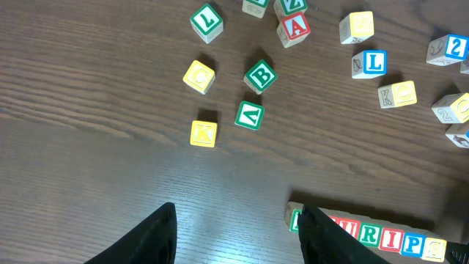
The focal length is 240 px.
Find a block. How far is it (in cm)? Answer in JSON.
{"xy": [206, 19], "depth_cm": 29.0}
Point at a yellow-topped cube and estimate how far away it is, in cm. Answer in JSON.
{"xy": [199, 77], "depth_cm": 29.3}
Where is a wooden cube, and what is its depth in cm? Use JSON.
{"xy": [355, 25], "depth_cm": 29.7}
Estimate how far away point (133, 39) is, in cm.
31.7
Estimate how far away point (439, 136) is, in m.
0.337
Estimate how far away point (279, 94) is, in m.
0.327
